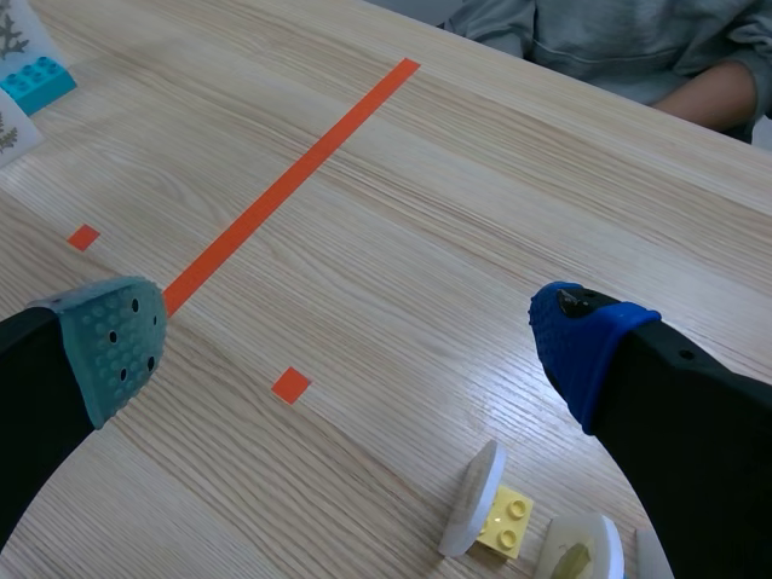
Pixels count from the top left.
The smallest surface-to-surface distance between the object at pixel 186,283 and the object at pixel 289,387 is 97 mm.
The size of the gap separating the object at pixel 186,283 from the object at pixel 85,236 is 84 mm.
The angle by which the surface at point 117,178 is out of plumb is 90°.
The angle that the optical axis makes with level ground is 61°.
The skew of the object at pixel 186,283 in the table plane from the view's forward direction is 37°.
